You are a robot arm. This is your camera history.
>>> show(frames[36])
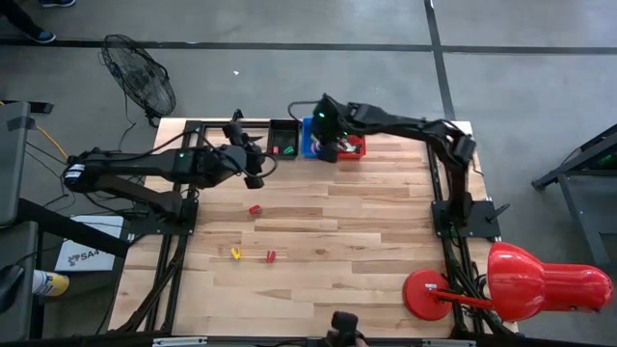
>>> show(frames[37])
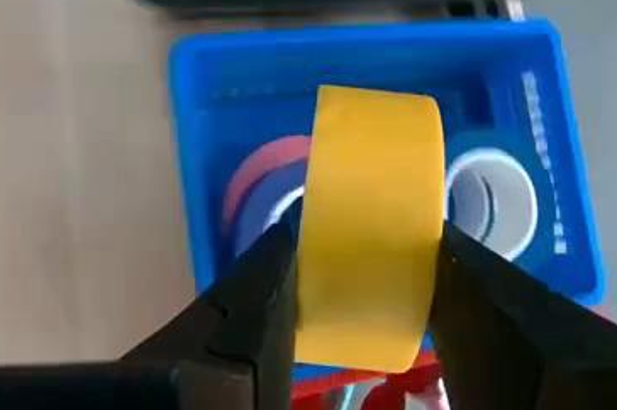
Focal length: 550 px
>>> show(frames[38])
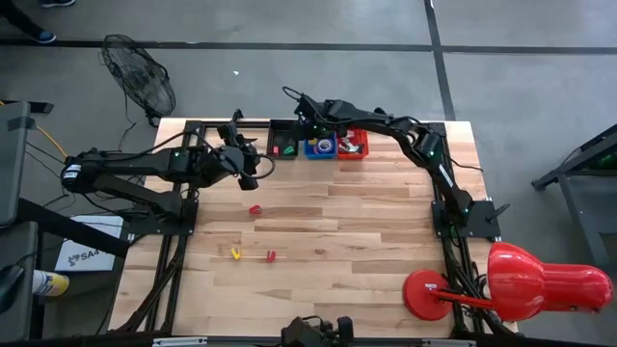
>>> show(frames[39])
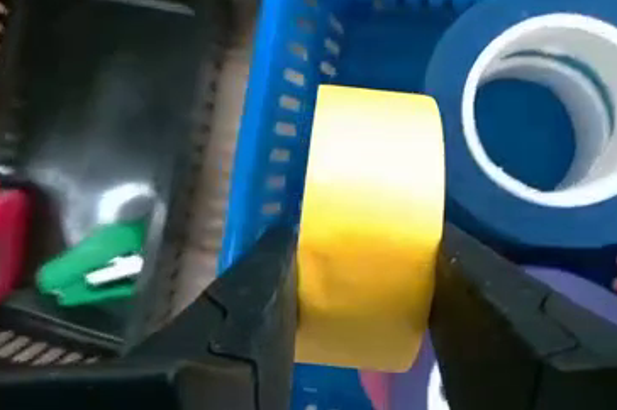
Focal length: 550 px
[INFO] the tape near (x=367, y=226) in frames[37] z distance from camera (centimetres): 9.2
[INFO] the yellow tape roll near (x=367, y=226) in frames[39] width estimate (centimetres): 2.3
